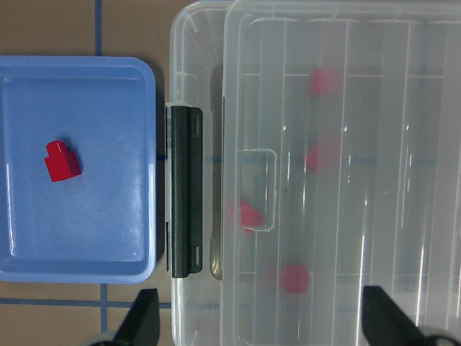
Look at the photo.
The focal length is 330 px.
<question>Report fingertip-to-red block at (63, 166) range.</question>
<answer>about 423 millimeters</answer>
